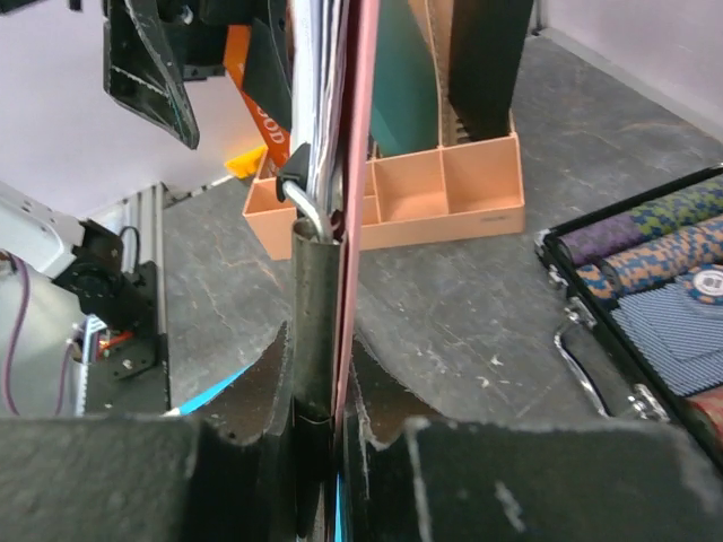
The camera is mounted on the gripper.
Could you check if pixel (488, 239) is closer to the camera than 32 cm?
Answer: no
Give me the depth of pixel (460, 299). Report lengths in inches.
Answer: Its depth is about 21.4 in.
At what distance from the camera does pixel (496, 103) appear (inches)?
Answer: Roughly 22.4 in from the viewpoint.
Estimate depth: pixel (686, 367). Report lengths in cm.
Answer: That's 41.7 cm.
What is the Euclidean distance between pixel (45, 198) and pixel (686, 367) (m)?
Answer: Looks like 0.945 m.
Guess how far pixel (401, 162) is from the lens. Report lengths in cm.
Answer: About 58.8 cm.
